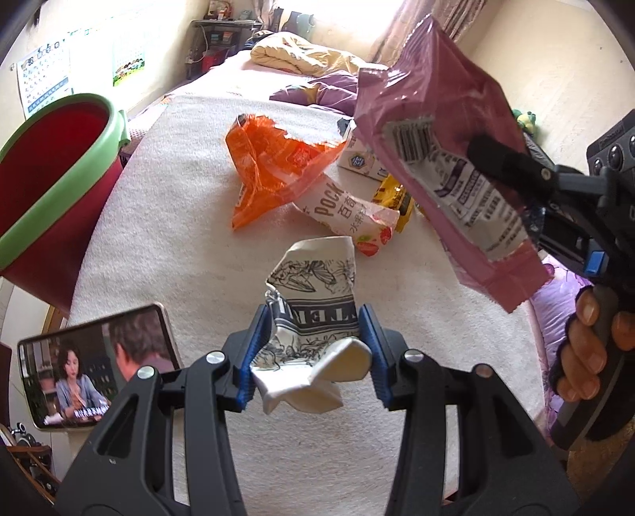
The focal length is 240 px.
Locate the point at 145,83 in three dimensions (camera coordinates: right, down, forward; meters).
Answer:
(-1.467, -1.422, 1.333)

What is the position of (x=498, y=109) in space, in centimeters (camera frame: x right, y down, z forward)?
(8.2, -6.3, 7.3)

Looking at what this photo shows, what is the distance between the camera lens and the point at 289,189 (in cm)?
18.5

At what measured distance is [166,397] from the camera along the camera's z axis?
0.196ft

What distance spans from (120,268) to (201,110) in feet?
0.835

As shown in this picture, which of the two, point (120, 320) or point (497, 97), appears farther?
point (120, 320)

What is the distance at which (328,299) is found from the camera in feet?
0.349

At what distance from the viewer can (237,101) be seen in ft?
1.045

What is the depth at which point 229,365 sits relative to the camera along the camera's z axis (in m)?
0.074

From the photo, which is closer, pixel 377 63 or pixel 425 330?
pixel 425 330

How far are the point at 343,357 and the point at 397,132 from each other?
0.090 metres

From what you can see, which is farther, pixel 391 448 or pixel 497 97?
pixel 391 448

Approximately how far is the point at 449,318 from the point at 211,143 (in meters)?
0.324

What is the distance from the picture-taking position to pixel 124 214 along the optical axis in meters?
0.168

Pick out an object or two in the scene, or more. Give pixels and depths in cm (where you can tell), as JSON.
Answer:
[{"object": "phone", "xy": [95, 369]}, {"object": "Pocky packet", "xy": [349, 214], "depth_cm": 20.1}, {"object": "orange bag", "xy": [270, 167], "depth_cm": 19.5}, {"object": "crumpled black-and-white paper cup", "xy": [314, 318], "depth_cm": 10.4}]

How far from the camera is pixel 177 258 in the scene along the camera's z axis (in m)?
0.168

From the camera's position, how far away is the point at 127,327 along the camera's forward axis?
12.1 centimetres

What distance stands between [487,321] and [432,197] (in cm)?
23.5
